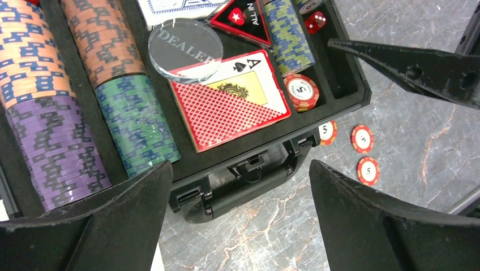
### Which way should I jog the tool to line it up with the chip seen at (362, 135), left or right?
From what I can see, right.

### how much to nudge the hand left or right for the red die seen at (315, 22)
Estimate: 8.3cm right.

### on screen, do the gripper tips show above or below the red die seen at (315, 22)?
The gripper tips appear below the red die seen at (315, 22) in the picture.

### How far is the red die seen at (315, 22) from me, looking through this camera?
27.2cm.

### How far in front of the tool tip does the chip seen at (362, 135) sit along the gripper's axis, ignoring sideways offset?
13.3cm.

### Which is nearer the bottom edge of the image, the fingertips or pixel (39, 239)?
Pixel (39, 239) is closer to the bottom edge than the fingertips.

